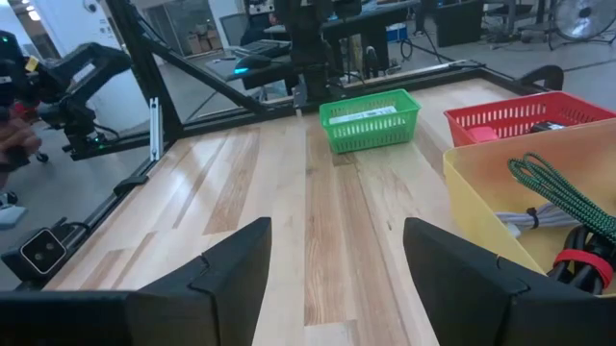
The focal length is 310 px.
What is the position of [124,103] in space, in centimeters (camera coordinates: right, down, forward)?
(-200.3, -78.2, 336.7)

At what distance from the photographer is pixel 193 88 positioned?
796 mm

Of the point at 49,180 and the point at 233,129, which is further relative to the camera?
the point at 49,180

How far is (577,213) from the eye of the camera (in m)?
0.255

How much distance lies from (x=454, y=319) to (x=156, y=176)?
2.017ft

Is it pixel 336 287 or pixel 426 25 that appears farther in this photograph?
pixel 426 25

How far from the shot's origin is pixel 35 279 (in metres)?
0.374

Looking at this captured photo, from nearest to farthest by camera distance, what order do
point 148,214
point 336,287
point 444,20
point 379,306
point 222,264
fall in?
point 222,264
point 379,306
point 336,287
point 148,214
point 444,20

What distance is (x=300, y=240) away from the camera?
0.349 m

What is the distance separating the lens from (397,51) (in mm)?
4229

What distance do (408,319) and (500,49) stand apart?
4.585 meters

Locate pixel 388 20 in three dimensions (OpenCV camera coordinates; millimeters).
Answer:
(294, -575, 1155)

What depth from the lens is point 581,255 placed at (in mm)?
224

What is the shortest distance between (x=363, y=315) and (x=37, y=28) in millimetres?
4490

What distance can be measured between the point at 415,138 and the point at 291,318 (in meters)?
0.350

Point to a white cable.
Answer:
[529,220]

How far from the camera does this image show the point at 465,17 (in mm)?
4268

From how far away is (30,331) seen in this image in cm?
3.6
